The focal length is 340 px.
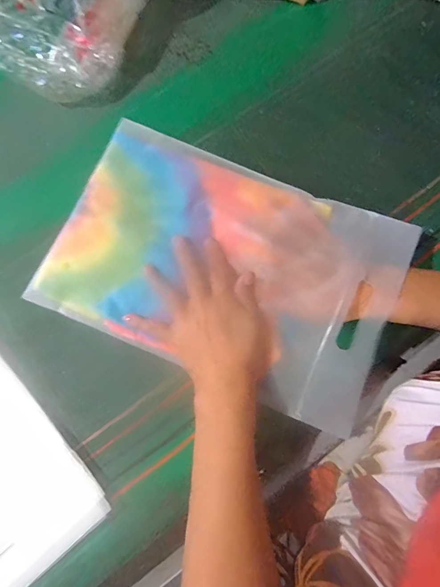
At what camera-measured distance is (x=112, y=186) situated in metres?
0.382

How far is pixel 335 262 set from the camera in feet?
1.159

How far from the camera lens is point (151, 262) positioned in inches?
14.28

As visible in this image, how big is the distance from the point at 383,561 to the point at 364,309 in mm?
202

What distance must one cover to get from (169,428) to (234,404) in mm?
159

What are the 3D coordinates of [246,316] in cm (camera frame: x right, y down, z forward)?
(2.7, 2.3, 33.7)

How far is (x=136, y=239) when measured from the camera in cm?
37.2

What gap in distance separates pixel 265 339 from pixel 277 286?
56 millimetres

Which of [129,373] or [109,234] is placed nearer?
[109,234]

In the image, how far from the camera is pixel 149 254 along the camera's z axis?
367mm

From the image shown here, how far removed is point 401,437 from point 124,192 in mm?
359

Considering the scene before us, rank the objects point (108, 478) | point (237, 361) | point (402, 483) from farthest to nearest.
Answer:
point (108, 478) → point (237, 361) → point (402, 483)

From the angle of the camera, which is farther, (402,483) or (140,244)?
(140,244)

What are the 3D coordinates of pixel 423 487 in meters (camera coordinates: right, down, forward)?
(0.134, 0.127, 0.222)

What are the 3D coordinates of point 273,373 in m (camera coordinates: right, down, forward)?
(0.053, 0.080, 0.339)

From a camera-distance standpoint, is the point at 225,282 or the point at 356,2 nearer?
the point at 225,282

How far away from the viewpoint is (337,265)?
351 mm

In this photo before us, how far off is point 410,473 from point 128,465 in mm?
276

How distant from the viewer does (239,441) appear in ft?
0.921

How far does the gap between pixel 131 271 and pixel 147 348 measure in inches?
3.35

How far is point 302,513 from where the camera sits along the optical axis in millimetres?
321

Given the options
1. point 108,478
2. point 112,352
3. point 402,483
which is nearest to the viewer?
point 402,483

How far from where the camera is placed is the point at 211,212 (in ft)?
1.246
